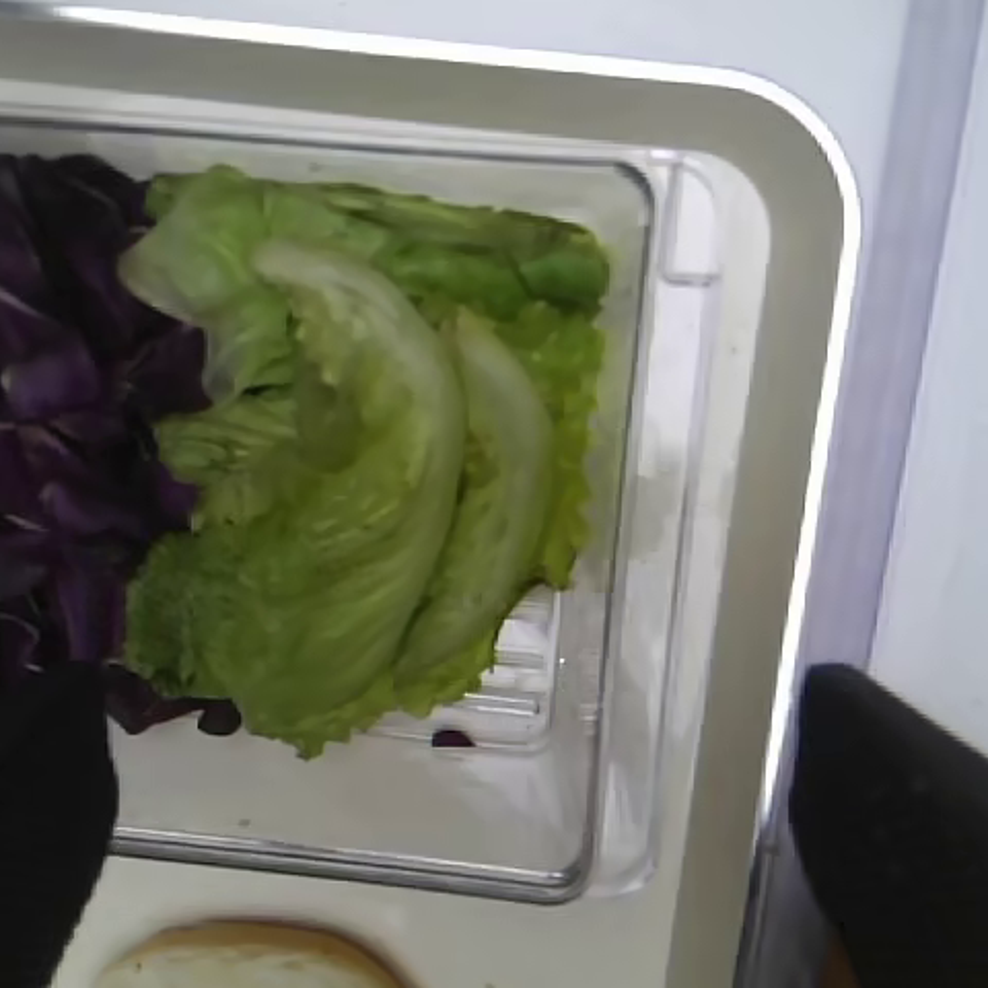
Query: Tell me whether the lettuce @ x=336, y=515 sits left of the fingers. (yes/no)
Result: yes
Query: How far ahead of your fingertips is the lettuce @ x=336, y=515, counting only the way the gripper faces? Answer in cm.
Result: about 7.8 centimeters
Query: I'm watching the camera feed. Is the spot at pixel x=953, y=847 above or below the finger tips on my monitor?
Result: below
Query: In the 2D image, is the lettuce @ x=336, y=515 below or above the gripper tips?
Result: above
